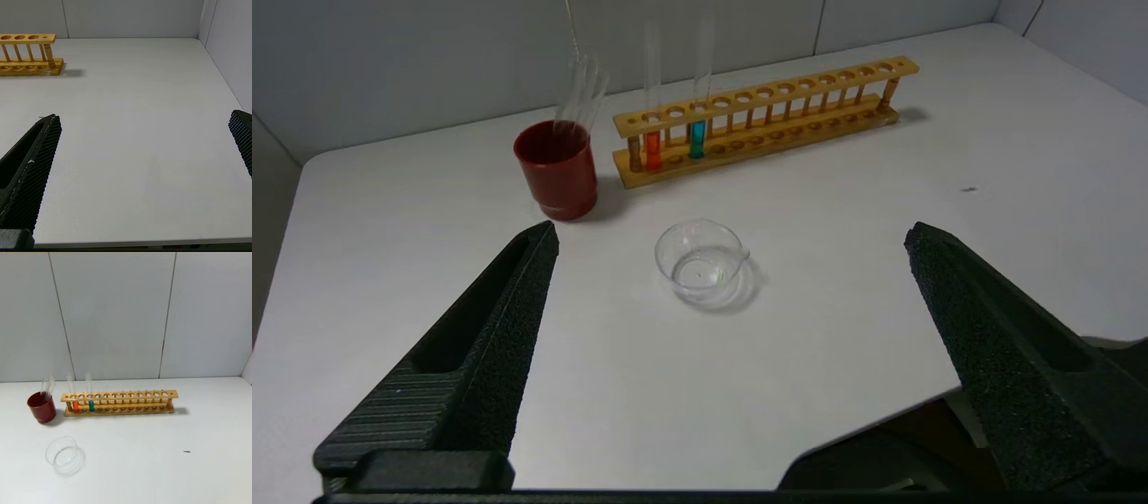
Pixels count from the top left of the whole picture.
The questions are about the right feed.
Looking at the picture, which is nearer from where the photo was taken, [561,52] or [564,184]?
[564,184]

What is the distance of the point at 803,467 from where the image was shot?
35.6cm

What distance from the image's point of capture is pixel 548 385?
400 mm

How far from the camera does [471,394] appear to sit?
7.5 centimetres

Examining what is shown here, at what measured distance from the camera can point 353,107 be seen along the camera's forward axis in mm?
591

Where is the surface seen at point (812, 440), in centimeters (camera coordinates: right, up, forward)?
(9.6, -15.8, 37.0)

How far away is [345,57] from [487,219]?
0.273 meters

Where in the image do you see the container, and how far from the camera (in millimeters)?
[701, 262], 484 millimeters

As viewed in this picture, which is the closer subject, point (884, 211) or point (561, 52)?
point (884, 211)

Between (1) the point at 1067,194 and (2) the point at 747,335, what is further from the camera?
(1) the point at 1067,194

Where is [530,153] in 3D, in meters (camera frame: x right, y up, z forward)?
(-0.181, 0.104, 0.495)

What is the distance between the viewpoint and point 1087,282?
46.8 centimetres

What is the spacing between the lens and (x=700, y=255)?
49.1 centimetres

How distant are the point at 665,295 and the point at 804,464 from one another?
200mm

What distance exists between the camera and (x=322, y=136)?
1.982ft

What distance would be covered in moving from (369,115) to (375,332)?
1.115 ft

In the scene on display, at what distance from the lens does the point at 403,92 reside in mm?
599

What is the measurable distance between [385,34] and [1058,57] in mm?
1011
